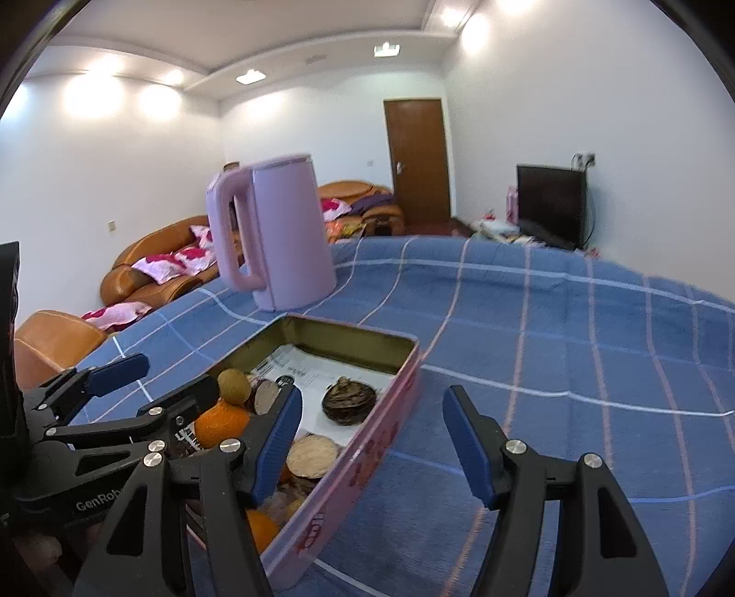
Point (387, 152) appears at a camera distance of 3.64 m.
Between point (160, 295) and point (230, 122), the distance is 3.54 m.
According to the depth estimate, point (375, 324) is 0.32 m from the camera.
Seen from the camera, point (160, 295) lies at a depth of 1.53 m.
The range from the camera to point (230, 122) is 3.31 m.
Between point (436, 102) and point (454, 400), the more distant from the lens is point (436, 102).
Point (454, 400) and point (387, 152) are 4.30 m apart.
